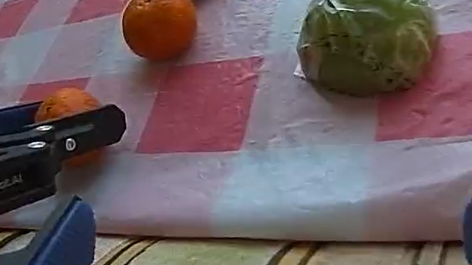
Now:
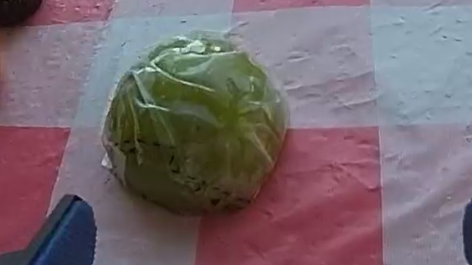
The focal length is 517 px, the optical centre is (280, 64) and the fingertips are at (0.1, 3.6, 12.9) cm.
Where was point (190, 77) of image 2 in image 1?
out of view
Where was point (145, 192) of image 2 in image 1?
[333, 85]
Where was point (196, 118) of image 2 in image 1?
[374, 14]
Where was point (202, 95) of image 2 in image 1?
out of view
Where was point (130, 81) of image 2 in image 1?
out of view
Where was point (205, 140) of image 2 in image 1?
[381, 30]
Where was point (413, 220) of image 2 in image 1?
out of view
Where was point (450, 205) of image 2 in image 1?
out of view
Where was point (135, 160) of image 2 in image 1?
[329, 50]
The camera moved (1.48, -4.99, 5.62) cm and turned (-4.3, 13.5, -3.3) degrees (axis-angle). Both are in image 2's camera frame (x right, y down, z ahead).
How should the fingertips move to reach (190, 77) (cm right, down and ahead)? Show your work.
In image 1: out of view, so can't triangulate
Depth ≈ 15.1 cm
Right of the camera = (x - centre x) × depth / focal length = (190 - 280) × 15.1 / 517 = -2.6 cm
Down from the camera = (y - centre y) × depth / focal length = (77 - 64) × 15.1 / 517 = 0.4 cm
Offset = (right, down, depth) - fingertips = (-2.6, 0.4, 15.1) - (0.1, 3.6, 12.9) = (-2.7, -3.2, 2.2) cm
Between the fingers? no
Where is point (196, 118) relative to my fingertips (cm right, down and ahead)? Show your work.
In image 1: (374, 14)
Lens distortion: small
Without the rotation = (374, 14) rotated by (4.3, -13.5, 3.3) degrees = (255, -23)
Parallax in y = -23 - 118 = -141 px
Pixels from centre = -23 - 64 = -87 px
Depth = (focal length × move down - pixels from centre × move ahead) / parallax = (517 × (-4.99) - (-87) × 5.62) / (-141) = (-2579.83 - (-488.94)) / (-141) = -2090.89 / (-141) = 14.8 cm
Right of the camera = (x - centre x) × depth / focal length = (196 - 280) × 14.8 / 517 = -2.4 cm
Down from the camera = (y - centre y) × depth / focal length = (118 - 64) × 14.8 / 517 = 1.5 cm
Offset = (right, down, depth) - fingertips = (-2.4, 1.5, 14.8) - (0.1, 3.6, 12.9) = (-2.5, -2.1, 1.9) cm
Between the fingers? no
